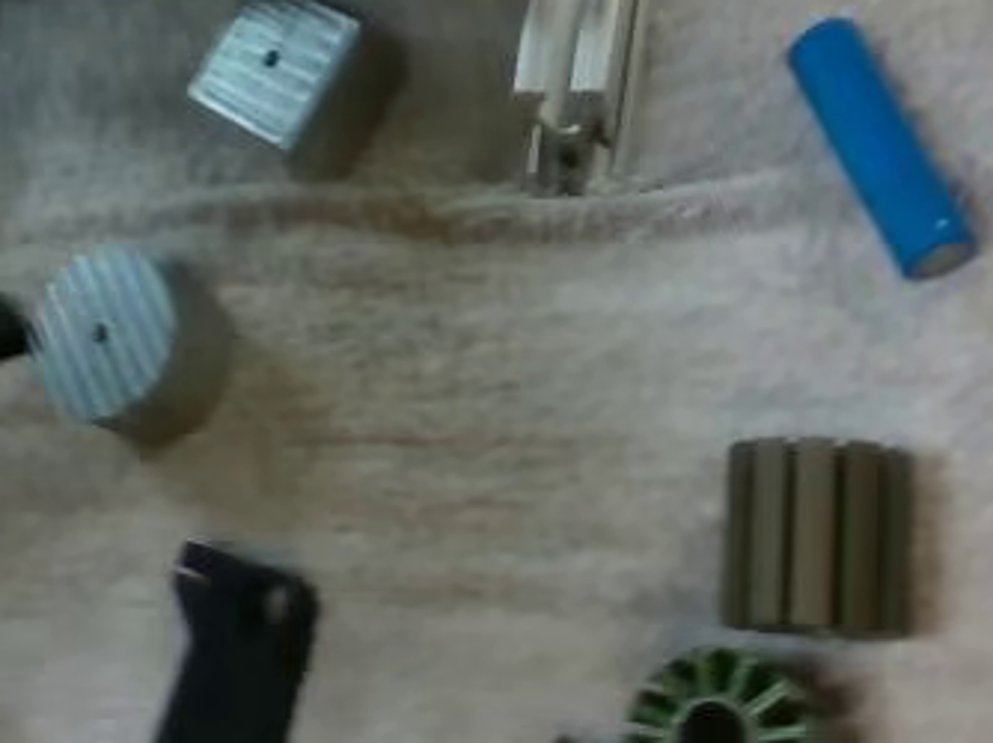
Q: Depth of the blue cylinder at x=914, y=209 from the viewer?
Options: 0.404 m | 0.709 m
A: 0.404 m
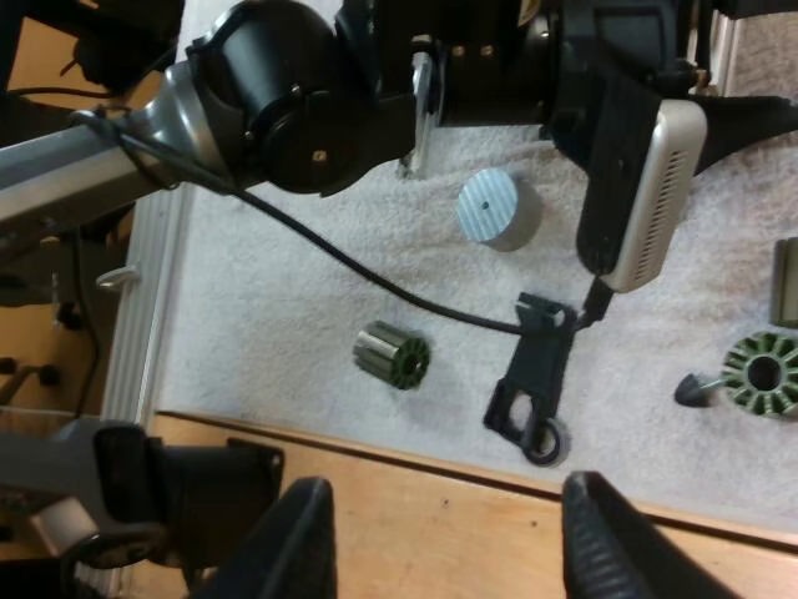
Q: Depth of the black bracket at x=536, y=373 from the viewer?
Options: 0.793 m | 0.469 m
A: 0.469 m
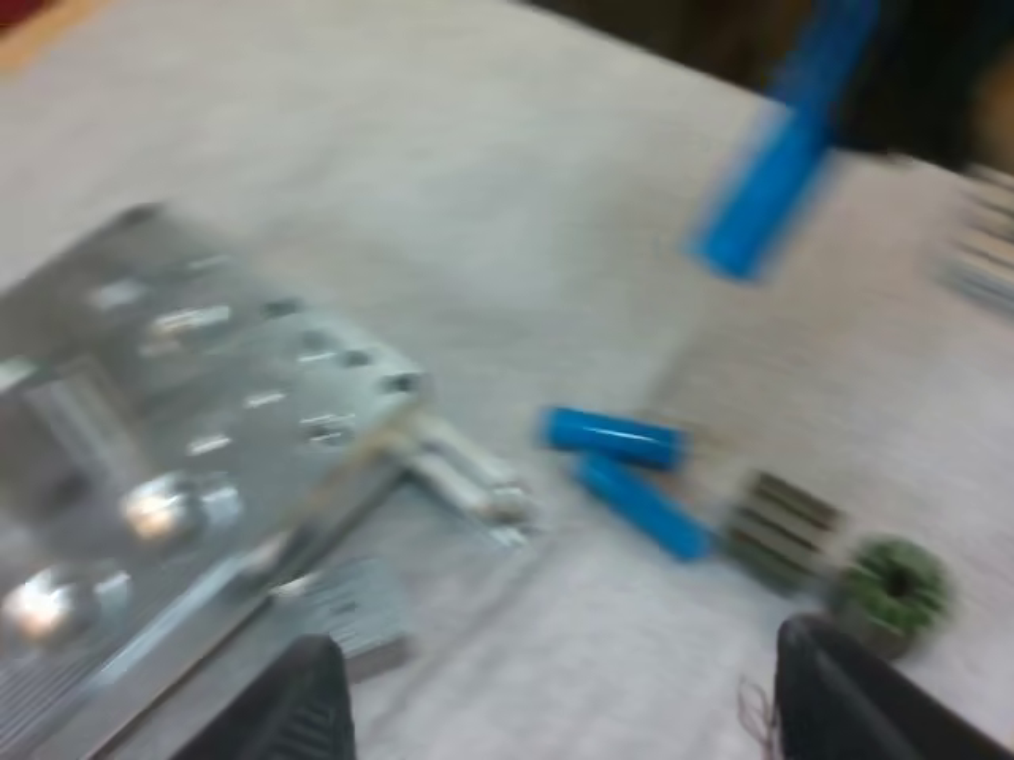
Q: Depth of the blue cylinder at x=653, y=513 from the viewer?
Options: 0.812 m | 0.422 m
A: 0.422 m
